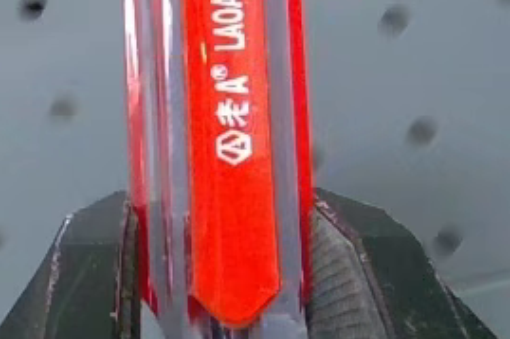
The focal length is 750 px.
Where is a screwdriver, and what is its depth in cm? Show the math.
Position in the image: (215, 50)
Edges: (133, 200), (311, 192)
Size in the image = sqrt((311 - 133)^2 + (200 - 192)^2) = 178 px
Physical size ≈ 2.2 cm
Distance from the camera = focal length * physical size / size in the image = 750 * 2.2 / 178 = 9.3 cm
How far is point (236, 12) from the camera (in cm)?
8.9
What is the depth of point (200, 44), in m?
0.09
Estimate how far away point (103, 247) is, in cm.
8.5
